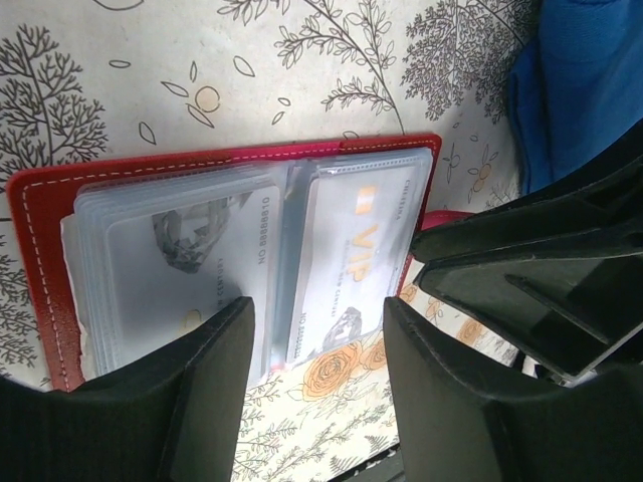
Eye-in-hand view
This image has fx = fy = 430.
Would you say the point at 405,222 lies more than 40 cm from where the camera is? Reply YES or NO.
NO.
what is distance of the point at 427,237 to the camera
I need it in centimeters.
About 19.9 cm.
What's farther from the viewpoint: the point at 37,175 or the point at 471,125?
The point at 471,125.
how far is it the point at 445,446 to the point at 405,222
I need it in centimeters.
About 12.5 cm.
depth of the point at 607,124
I need it in centimeters.
About 22.6 cm.
how far apart the point at 427,237 and the point at 449,46
I need it in centimeters.
About 8.1 cm.
